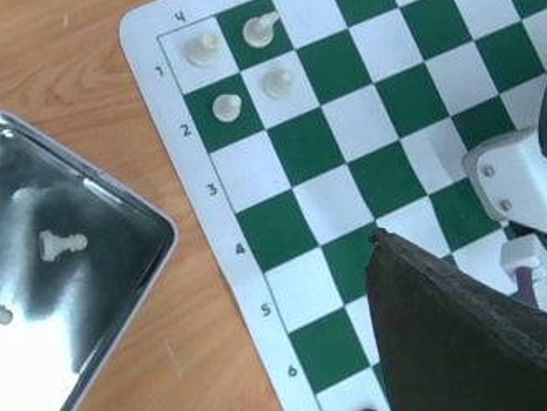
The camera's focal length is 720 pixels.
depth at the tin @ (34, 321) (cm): 38
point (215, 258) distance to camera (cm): 41
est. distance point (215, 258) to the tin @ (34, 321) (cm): 11
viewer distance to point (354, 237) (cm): 43
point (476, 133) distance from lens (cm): 46
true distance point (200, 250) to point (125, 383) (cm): 8
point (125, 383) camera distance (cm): 39
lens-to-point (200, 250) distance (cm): 41
